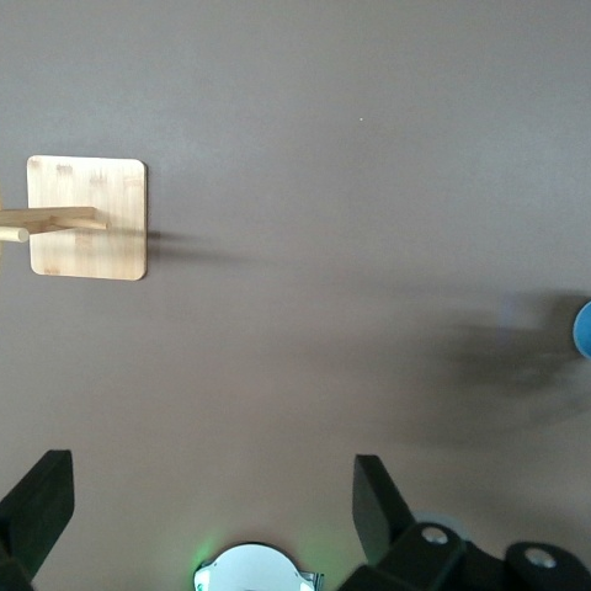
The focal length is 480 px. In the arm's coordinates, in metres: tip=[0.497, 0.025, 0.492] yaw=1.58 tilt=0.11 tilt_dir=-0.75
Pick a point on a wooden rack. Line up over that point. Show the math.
Wooden rack: pixel (49, 227)
Where the gripper would land: (264, 285)
Gap right in the image ≈ -0.223 m
Gap up in the image ≈ 0.086 m
Image right, in the arm's axes = (cos(yaw), sin(yaw)) = (cos(1.58), sin(1.58)) = (-0.009, 1.000)
Image up, in the arm's axes = (-sin(yaw), cos(yaw)) = (-1.000, -0.009)
Move = gap right × image right + gap up × image up = -0.223 × (-0.009, 1.000) + 0.086 × (-1.000, -0.009) = (-0.084, -0.224) m
Goal = tip + move = (0.497, 0.025) + (-0.084, -0.224) = (0.413, -0.199) m
Length of the move = √((-0.084)² + (-0.224)²) = 0.239 m
Already lined up (within 0.02 m)? 0.239 ≥ 0.02, so no
